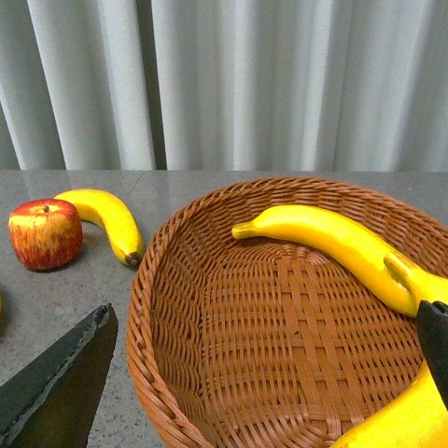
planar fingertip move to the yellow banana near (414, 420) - right 8.5 centimeters, down 10.2 centimeters
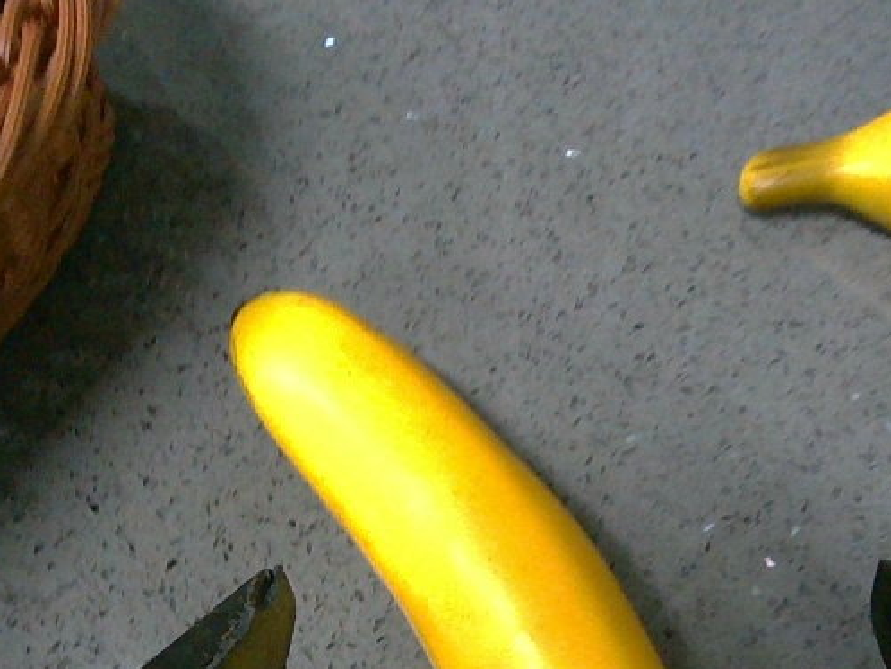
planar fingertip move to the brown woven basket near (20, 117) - left 10.4 centimeters, up 5.2 centimeters
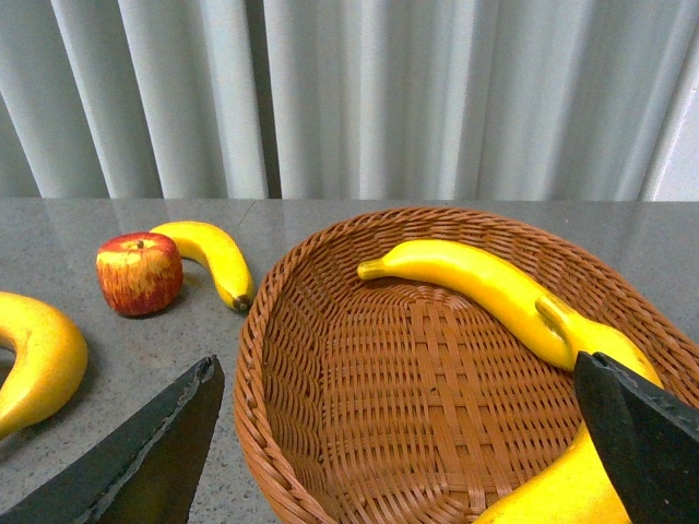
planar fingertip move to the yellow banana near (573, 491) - right 8.5 centimeters, down 10.1 centimeters
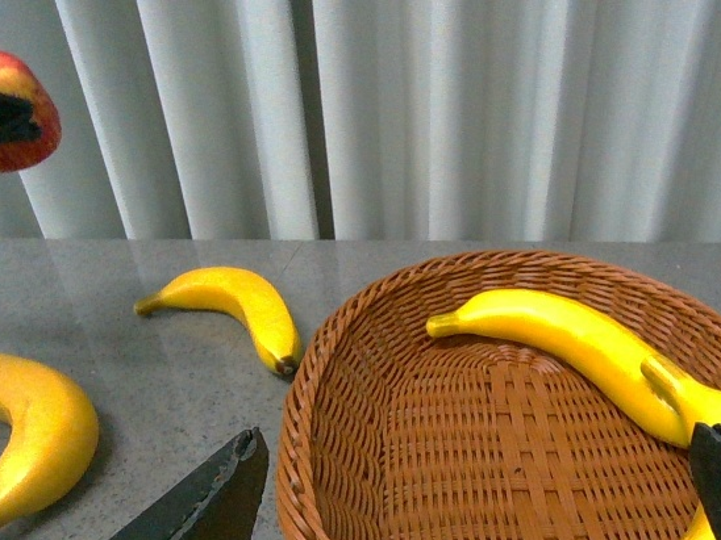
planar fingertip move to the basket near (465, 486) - right 1.5 centimeters, down 14.5 centimeters
